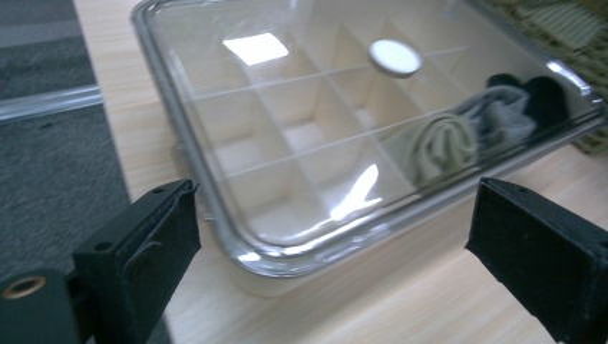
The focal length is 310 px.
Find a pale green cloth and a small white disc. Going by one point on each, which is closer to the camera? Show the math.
Pale green cloth: at (432, 148), depth ≈ 18.6 cm
Small white disc: at (393, 55), depth ≈ 21.0 cm
Compare the depths: 18.6 < 21.0
Answer: pale green cloth
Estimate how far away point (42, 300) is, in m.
0.05
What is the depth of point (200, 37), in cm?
23.4
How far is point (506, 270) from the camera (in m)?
0.08
